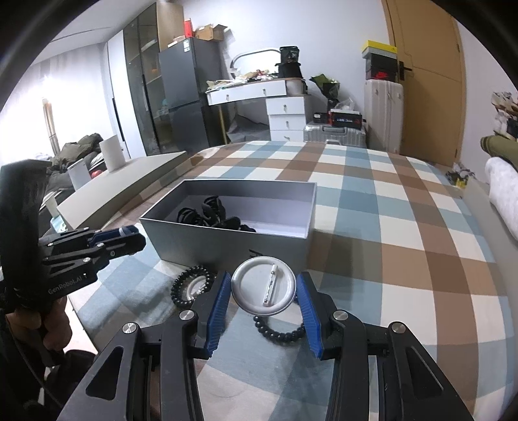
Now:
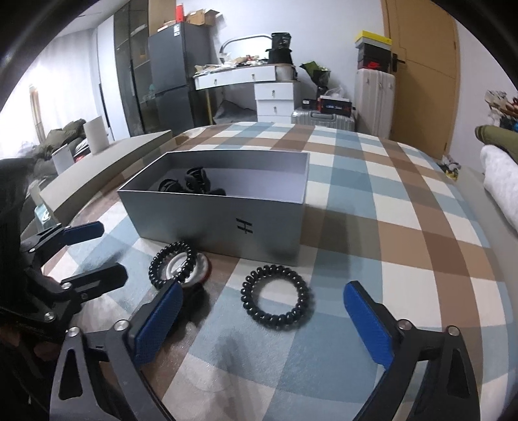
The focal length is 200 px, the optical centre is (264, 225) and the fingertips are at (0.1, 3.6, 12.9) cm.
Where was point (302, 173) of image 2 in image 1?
[310, 202]
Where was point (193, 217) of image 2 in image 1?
[210, 246]
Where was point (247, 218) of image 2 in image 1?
[259, 249]
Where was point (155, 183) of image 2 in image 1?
[174, 210]
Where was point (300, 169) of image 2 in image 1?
[308, 198]
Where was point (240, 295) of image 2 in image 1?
[252, 315]
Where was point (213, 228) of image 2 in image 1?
[229, 256]
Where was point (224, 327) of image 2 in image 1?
[237, 343]
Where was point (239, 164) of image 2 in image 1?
[252, 193]
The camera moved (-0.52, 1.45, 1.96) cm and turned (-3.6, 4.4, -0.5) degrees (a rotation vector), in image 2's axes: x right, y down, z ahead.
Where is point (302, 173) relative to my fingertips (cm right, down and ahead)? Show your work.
Same point in image 1: (310, 202)
Lens distortion: too large to triangulate
Depth by eye ≈ 20.9 cm
Right of the camera ≈ 4.1 cm
Down from the camera ≈ -5.6 cm
Offset = (right, down, depth) - fingertips = (4.1, -5.6, 20.9) - (0.1, 3.6, 12.9) = (4.0, -9.2, 8.0) cm
Is that point where the fingertips would close? no
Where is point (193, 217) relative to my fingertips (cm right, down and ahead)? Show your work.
Same point in image 1: (210, 246)
Lens distortion: too large to triangulate
Depth by eye ≈ 15.7 cm
Right of the camera ≈ -5.9 cm
Down from the camera ≈ -0.6 cm
Offset = (right, down, depth) - fingertips = (-5.9, -0.6, 15.7) - (0.1, 3.6, 12.9) = (-6.0, -4.2, 2.8) cm
Is that point where the fingertips would close? no
